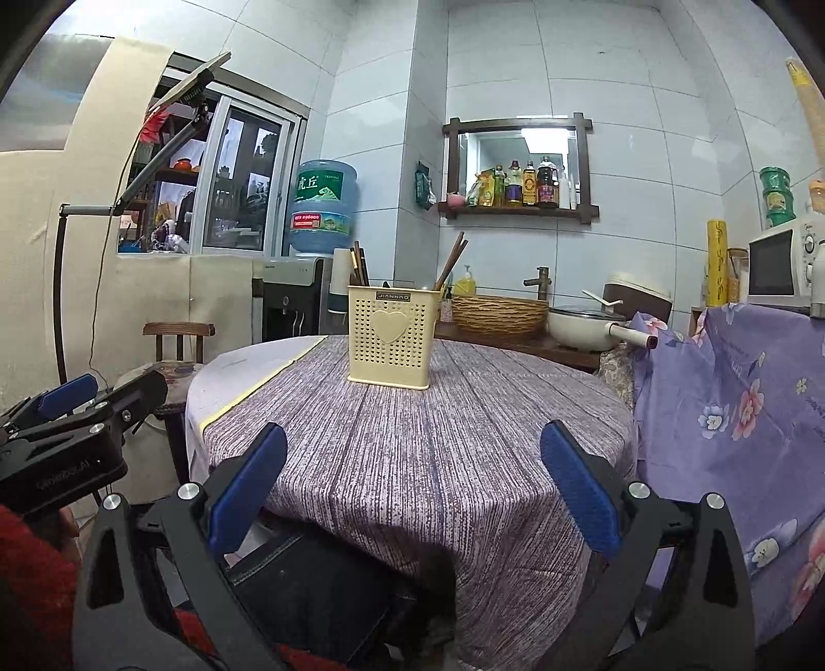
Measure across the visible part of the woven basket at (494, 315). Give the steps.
Actual size: about 12.9 cm
Edges: (497, 334), (500, 297)
Apparent size = sqrt((500 - 497)^2 + (334 - 297)^2) = 37 px
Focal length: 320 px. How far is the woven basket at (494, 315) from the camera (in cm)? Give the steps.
Depth = focal length * actual size / apparent size = 320 * 12.9 / 37 = 111.6 cm
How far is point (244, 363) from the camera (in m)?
0.542
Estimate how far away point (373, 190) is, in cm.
125.3
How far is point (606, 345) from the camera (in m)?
0.857
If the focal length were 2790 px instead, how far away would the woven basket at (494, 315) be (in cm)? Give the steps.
Depth = focal length * actual size / apparent size = 2790 * 12.9 / 37 = 972.7 cm
